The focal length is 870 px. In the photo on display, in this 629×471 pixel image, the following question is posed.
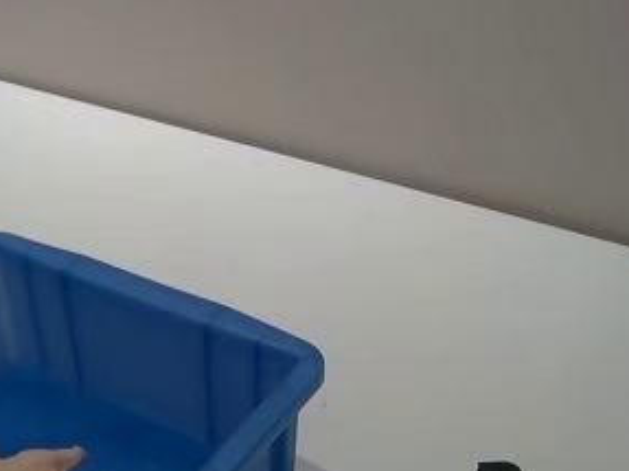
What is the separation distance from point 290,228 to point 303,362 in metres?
0.217

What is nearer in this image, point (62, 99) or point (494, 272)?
point (494, 272)

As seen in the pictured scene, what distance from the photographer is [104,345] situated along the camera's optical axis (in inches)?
14.74

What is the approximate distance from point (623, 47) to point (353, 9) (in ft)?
0.531

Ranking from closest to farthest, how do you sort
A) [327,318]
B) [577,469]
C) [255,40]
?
[577,469] < [327,318] < [255,40]

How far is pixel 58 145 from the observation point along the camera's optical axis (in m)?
0.612

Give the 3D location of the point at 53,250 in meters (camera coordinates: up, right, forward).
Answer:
(-0.007, -0.115, 0.375)

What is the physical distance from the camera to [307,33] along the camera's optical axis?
0.571 metres

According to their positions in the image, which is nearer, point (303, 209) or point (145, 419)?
point (145, 419)

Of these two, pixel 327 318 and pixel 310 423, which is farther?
pixel 327 318

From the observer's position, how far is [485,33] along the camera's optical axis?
51.9 cm

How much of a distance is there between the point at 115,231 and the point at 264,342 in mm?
227

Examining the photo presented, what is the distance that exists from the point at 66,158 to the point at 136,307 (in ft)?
0.908

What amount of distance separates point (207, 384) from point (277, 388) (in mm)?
56

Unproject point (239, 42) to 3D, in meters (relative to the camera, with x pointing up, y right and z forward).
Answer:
(0.132, -0.052, 0.597)

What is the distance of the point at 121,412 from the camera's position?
1.271 feet

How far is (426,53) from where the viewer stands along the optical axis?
0.541 metres

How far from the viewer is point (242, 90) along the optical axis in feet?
2.015

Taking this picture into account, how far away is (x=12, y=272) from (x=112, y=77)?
31.1 cm

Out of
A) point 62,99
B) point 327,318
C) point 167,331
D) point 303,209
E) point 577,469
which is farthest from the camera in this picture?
point 62,99

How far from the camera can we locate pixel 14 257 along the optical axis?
378 millimetres

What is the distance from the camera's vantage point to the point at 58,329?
386 millimetres

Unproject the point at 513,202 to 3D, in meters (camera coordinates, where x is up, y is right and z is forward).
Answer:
(0.020, 0.127, 0.560)
